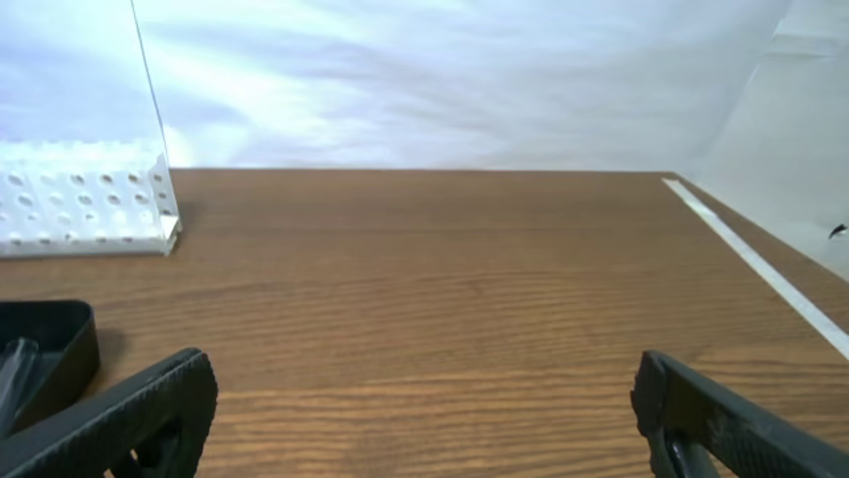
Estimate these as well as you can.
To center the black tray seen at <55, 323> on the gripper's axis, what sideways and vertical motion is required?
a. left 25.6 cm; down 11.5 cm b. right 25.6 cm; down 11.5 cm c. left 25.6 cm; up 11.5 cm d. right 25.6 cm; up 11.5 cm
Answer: a
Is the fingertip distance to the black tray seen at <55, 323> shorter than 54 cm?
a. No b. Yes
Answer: b
